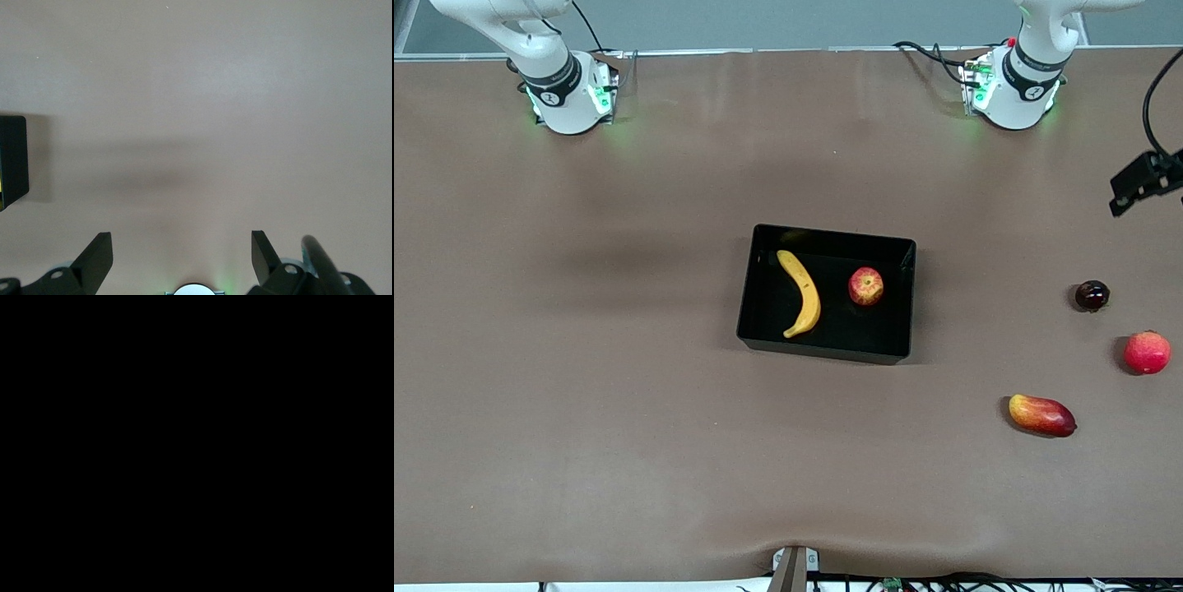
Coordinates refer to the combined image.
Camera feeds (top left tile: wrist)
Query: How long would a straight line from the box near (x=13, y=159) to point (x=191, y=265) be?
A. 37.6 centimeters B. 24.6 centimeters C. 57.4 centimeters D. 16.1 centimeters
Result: C
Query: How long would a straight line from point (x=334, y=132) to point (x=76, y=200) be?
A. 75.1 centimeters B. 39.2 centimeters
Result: A
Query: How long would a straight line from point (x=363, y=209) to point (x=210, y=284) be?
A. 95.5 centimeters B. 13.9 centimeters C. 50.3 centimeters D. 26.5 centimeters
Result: C
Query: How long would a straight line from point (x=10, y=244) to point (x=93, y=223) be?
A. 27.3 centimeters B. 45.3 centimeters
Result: A
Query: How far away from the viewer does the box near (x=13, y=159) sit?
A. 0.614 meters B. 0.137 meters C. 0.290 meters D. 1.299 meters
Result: A
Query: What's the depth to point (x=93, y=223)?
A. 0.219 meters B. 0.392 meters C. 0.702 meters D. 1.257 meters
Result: C
